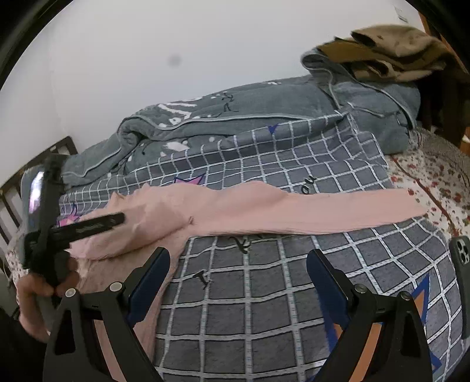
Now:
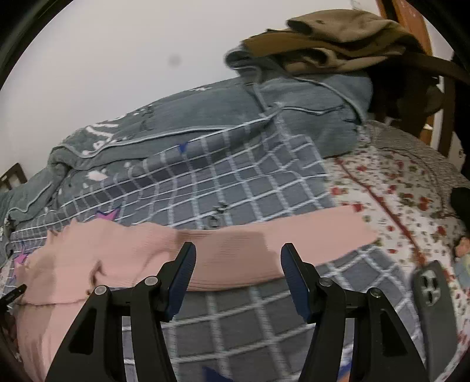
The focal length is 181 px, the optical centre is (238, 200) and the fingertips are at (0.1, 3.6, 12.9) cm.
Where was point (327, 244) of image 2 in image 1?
[392, 211]
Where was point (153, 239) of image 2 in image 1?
[258, 197]
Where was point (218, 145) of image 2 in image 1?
[302, 131]
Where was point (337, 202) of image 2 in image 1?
[396, 186]
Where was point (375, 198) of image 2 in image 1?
[423, 188]
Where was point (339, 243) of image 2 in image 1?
[399, 212]
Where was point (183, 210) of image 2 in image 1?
[277, 179]
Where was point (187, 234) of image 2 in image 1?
[287, 195]
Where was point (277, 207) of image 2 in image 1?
[353, 184]
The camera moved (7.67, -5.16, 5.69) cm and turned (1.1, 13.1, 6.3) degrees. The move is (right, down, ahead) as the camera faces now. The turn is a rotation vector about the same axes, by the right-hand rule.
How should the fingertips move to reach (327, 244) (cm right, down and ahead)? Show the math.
Same point in image 1: (392, 211)
Lens distortion: too large to triangulate
Depth ≈ 18.5 cm
Right of the camera ≈ 10.1 cm
Down from the camera ≈ 5.0 cm
From the fingertips = (right, down, depth) - fingertips = (10.1, 5.0, 18.5) - (0.1, 3.6, 12.9) = (10.0, 1.4, 5.6) cm
Would closing now pinch that exact spot? no
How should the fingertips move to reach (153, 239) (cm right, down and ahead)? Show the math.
Same point in image 1: (258, 197)
Lens distortion: too large to triangulate
Depth ≈ 20.6 cm
Right of the camera ≈ -10.7 cm
Down from the camera ≈ 4.9 cm
From the fingertips = (right, down, depth) - fingertips = (-10.7, 4.9, 20.6) - (0.1, 3.6, 12.9) = (-10.8, 1.3, 7.7) cm
Would closing now pinch that exact spot? no
